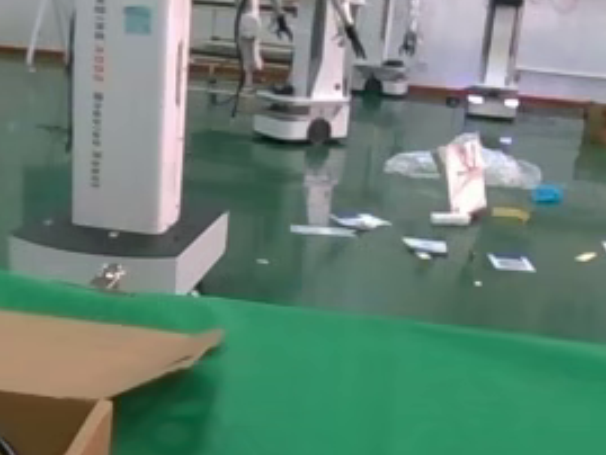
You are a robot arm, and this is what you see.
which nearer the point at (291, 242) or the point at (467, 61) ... The point at (291, 242).
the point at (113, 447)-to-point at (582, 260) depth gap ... 10.8 feet.
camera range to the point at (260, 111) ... 18.3 feet.
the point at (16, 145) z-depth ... 16.8 feet.
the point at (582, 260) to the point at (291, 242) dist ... 4.1 feet.
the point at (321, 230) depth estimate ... 12.7 feet.
